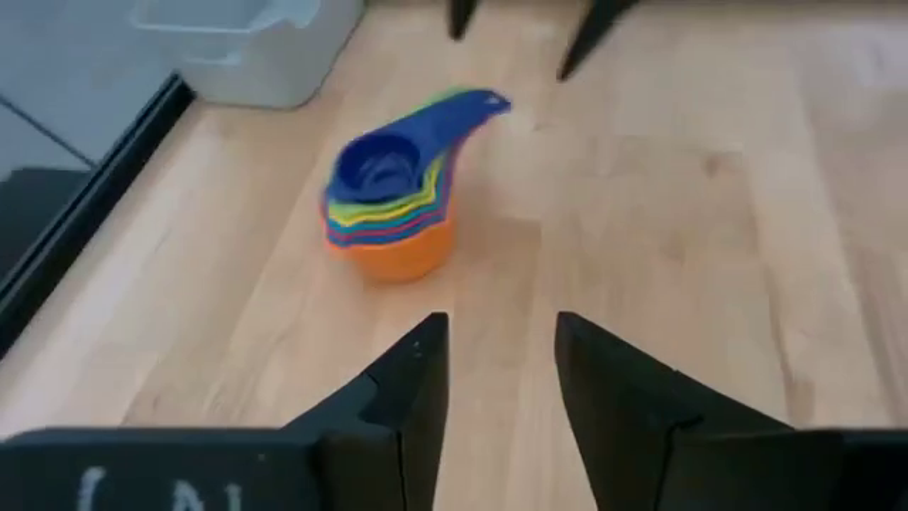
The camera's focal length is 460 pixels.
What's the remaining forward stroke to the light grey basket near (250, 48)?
Something like 12.0 inches.

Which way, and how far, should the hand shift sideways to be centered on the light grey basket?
Maybe 7.0 inches to the left.

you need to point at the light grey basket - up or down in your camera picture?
The answer is up.

